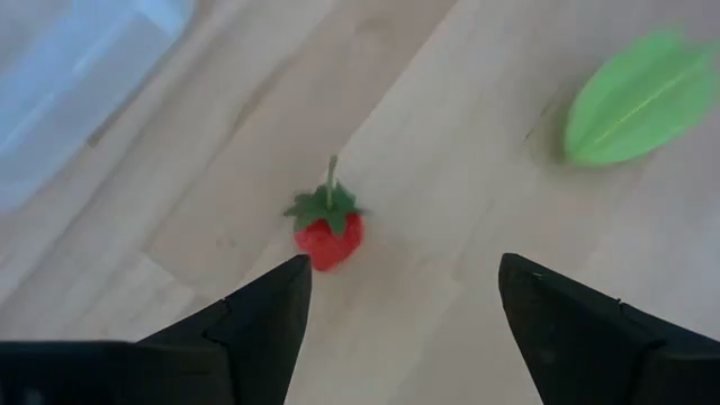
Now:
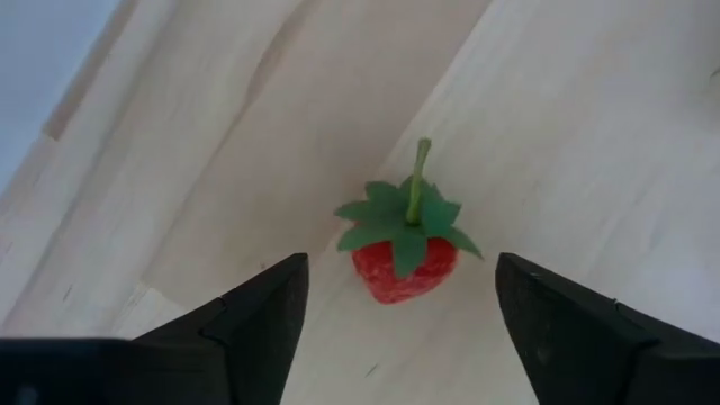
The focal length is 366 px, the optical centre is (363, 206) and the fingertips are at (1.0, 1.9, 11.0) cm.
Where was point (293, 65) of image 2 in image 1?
[264, 112]
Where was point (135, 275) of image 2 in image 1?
[137, 246]
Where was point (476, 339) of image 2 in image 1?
[382, 297]
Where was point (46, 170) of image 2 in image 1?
[82, 168]
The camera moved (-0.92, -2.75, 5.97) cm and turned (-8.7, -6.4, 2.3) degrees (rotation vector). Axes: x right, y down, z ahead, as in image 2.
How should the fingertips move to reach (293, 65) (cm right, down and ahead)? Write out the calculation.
In image 1: (264, 112)
Lens distortion: small
With the camera's turn undone = (264, 112) rotated by (8.7, 6.4, -2.3) degrees = (298, 56)
Disparity in y = 56 − 65 = -9 px, too small to triangulate
Depth by eye ≈ 11.7 cm
Right of the camera = (x − centre x) × depth / focal length = (293 − 363) × 11.7 / 366 = -2.2 cm
Down from the camera = (y − centre y) × depth / focal length = (65 − 206) × 11.7 / 366 = -4.5 cm
Offset = (right, down, depth) − fingertips = (-2.2, -4.5, 11.7) − (1.0, 1.9, 11.0) = (-3.2, -6.4, 0.7) cm
Between the fingers? no
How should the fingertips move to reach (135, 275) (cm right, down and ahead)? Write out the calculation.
In image 1: (137, 246)
Lens distortion: small
With the camera's turn undone = (137, 246) rotated by (8.7, 6.4, -2.3) degrees = (192, 197)
Disparity in y = 197 − 275 = -78 px
Pixels from centre = 197 − 206 = -9 px
Depth = (focal length × move down − pixels from centre × move ahead) / disparity = (366 × (-2.75) − (-9) × 5.97) / (-78) = (-1006.5 − (-53.73)) / (-78) = -952.77 / (-78) = 12.2 cm
Right of the camera = (x − centre x) × depth / focal length = (135 − 363) × 12.2 / 366 = -7.6 cm
Down from the camera = (y − centre y) × depth / focal length = (275 − 206) × 12.2 / 366 = 2.3 cm
Offset = (right, down, depth) − fingertips = (-7.6, 2.3, 12.2) − (1.0, 1.9, 11.0) = (-8.6, 0.4, 1.2) cm
Between the fingers? no
